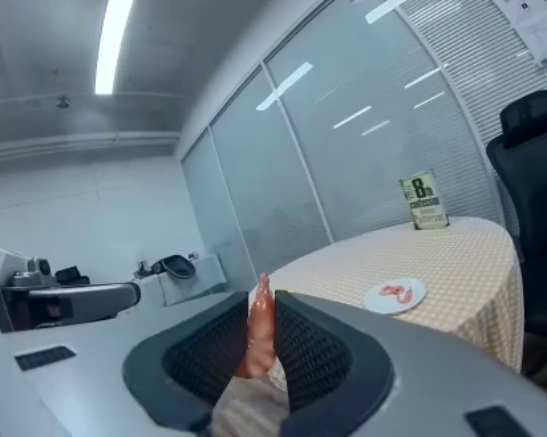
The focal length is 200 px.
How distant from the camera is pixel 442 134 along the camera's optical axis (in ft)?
2.821

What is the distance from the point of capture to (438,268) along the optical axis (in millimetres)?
468

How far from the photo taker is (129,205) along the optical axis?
251.4cm

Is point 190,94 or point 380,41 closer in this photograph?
point 380,41

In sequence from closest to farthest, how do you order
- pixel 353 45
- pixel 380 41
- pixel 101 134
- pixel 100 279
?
pixel 380 41 → pixel 353 45 → pixel 101 134 → pixel 100 279

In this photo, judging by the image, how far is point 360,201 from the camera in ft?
4.240

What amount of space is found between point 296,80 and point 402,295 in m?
1.561

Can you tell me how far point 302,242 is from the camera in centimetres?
170.9

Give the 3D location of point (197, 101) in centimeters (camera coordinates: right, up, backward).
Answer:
(-101.7, 155.4, -230.4)

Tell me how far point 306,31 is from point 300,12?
7.90 inches

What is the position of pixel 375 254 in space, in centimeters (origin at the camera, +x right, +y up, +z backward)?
(41.9, -15.3, -79.4)

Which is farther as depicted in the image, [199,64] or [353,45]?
[199,64]

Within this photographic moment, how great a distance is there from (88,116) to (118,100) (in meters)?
0.538

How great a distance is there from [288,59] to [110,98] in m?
2.812

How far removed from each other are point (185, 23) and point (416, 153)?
9.110 feet

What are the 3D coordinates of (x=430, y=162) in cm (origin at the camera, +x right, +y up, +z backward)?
(88.5, 28.8, -94.7)

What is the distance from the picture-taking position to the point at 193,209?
9.919ft

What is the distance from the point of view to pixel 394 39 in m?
0.828

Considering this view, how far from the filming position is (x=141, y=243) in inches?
99.35

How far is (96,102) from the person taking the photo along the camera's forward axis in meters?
2.110

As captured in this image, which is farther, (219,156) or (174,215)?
(174,215)

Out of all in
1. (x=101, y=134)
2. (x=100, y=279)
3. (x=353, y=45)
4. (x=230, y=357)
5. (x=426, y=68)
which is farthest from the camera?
(x=100, y=279)

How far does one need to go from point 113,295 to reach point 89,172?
10.952ft
